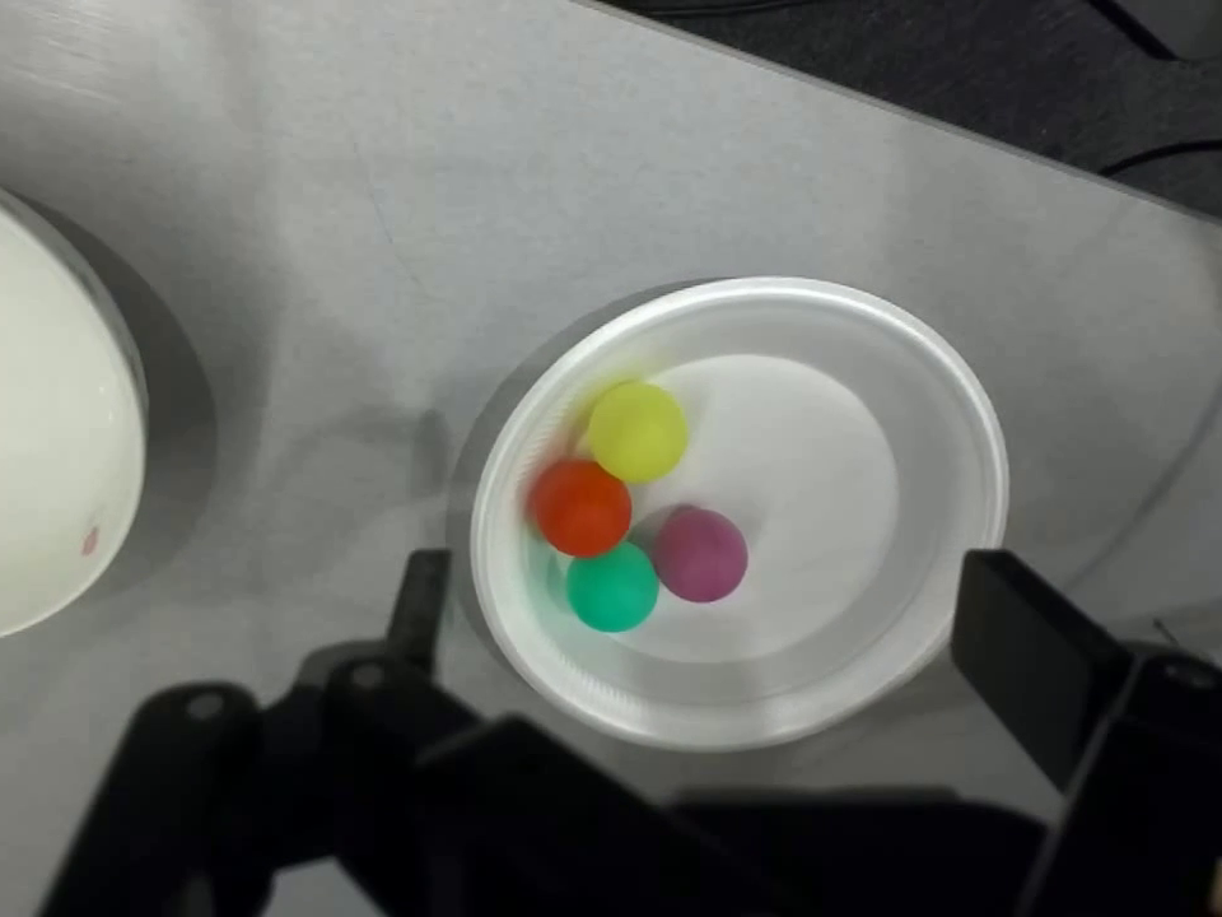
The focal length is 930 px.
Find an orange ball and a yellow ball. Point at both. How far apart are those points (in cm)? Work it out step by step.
Orange ball: at (583, 510), depth ≈ 37.2 cm
Yellow ball: at (637, 432), depth ≈ 37.1 cm
Difference across the image ≈ 3.7 cm
Depth difference = 37.2 - 37.1 = 0.1 cm
Distance = √(difference across the image² + depth difference²) = √(3.7² + 0.1²) = 3.7 cm
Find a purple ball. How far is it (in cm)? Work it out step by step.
Pixel: (703, 554)
Opposite edges: (656, 537), (743, 574)
Span in the image = √((743 - 656)² + (574 - 537)²) = 95 px
Physical span ≈ 3.9 cm
Distance = focal length · physical span / span in the image = 930 · 3.9 / 95 = 38.2 cm
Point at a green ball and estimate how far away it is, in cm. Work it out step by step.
Pixel: (611, 589)
Opposite edges: (570, 607), (654, 575)
Span in the image = √((654 - 570)² + (607 - 575)²) = 90 px
Physical span ≈ 3.8 cm
Distance = focal length · physical span / span in the image = 930 · 3.8 / 90 = 39.3 cm
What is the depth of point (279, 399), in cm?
38.1
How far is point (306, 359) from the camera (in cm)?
37.5
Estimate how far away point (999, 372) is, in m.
0.40
